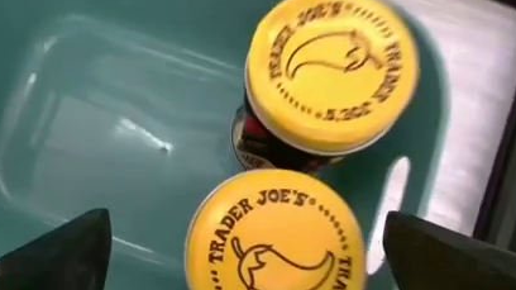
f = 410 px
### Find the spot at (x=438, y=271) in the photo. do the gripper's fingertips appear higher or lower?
The gripper's fingertips are higher in the photo.

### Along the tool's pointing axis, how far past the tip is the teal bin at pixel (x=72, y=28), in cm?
About 14.4 centimetres along the axis.

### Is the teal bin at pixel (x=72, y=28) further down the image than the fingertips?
No.

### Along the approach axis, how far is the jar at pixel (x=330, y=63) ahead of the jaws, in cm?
It's 2.5 centimetres.

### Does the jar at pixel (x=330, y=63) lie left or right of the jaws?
That's right.

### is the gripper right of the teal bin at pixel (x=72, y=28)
yes

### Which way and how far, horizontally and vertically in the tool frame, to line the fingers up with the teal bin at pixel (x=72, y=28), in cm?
Shift 8.9 centimetres to the left and 4.2 centimetres up.

